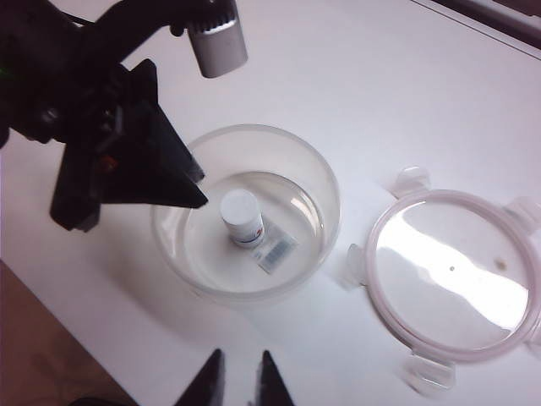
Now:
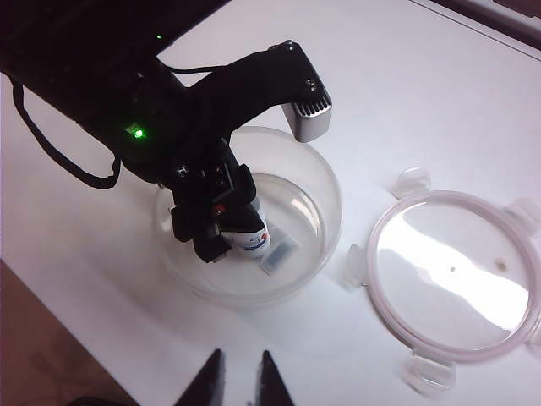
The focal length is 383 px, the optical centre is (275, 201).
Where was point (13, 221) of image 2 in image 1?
[13, 221]
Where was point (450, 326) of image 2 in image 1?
[450, 326]
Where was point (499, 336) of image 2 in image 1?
[498, 335]
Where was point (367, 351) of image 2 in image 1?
[366, 351]
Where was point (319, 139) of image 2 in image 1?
[318, 139]
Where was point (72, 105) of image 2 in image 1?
moved
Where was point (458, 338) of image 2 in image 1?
[458, 338]
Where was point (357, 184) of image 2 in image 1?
[356, 184]
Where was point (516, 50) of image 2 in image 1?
[515, 49]
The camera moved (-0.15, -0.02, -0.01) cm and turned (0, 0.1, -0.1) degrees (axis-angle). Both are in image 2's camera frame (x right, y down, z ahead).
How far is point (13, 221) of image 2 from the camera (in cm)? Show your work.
Match in image 1: (13, 221)
Lens distortion: small
Without the rotation = (13, 221) rotated by (0, -0.1, 0.1) degrees = (12, 221)
Shift in x = 12 - 13 = -1 px, too small to triangulate
Estimated depth ≈ 39.5 cm
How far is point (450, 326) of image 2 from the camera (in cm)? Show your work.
Match in image 1: (450, 326)
Lens distortion: small
Without the rotation = (450, 326) rotated by (0, -0.1, 0.1) degrees = (449, 326)
Shift in x = 449 - 450 = -1 px, too small to triangulate
Estimated depth ≈ 33.0 cm
